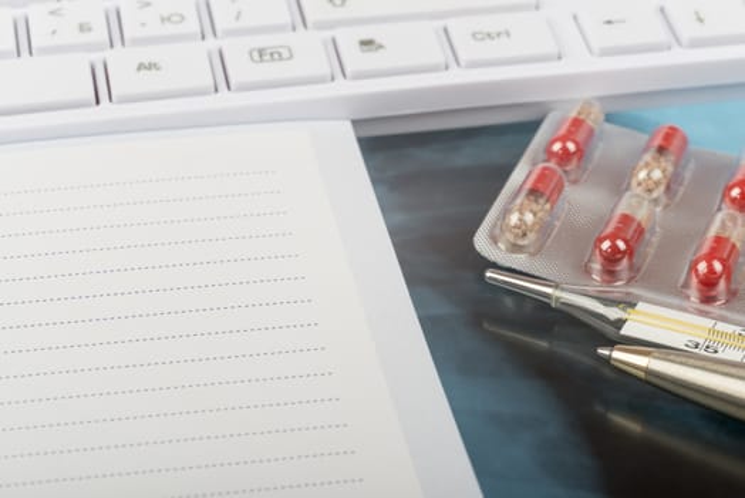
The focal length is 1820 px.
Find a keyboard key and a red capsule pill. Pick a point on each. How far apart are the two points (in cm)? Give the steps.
Keyboard key: pixel (388, 50), depth ~ 32.4 cm
Red capsule pill: pixel (623, 238), depth ~ 29.7 cm
Gap across the image ~ 5.1 cm
Depth gap = 32.4 - 29.7 = 2.7 cm
Distance = sqrt(gap across the image**2 + depth gap**2) = sqrt(5.1**2 + 2.7**2) = 5.8 cm
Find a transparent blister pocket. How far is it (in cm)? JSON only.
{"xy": [531, 211], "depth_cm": 30.5}
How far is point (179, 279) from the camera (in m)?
0.289
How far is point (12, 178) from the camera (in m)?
0.305
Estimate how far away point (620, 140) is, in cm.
32.4
